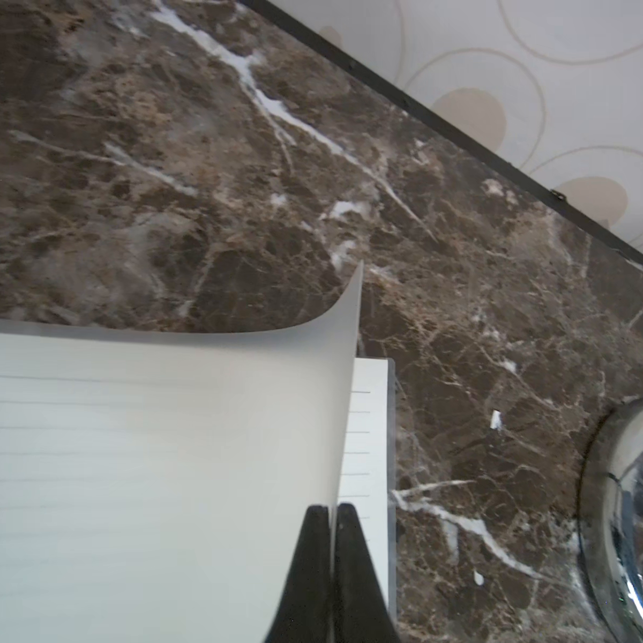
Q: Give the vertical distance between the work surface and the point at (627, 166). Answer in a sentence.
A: It's 2.2 cm up.
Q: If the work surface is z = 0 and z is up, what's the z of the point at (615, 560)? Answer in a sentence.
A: It's 1.6 cm up.
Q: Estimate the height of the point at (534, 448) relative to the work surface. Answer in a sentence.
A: It's 0.0 cm up.
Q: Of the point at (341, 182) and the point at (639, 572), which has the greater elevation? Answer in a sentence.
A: The point at (639, 572) is higher.
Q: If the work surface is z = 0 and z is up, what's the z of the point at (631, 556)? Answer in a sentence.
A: It's 2.1 cm up.
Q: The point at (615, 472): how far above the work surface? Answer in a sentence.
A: It's 1.6 cm up.
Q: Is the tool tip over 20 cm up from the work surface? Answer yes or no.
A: No
